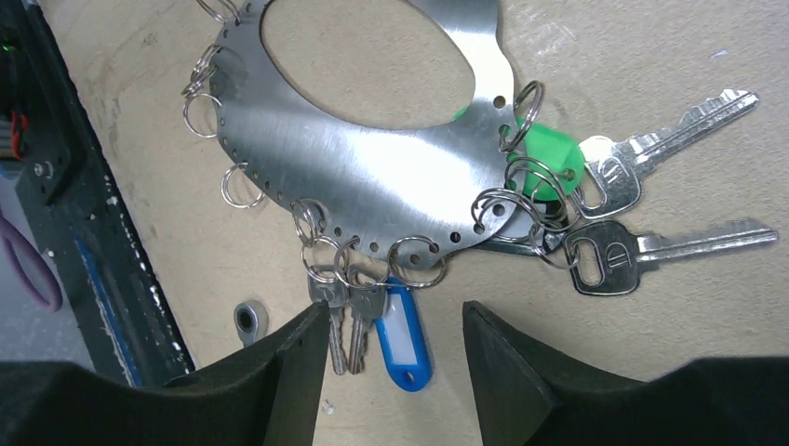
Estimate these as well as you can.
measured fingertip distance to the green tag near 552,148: 75 mm
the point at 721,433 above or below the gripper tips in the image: below
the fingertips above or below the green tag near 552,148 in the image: below
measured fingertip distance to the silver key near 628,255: 78 mm
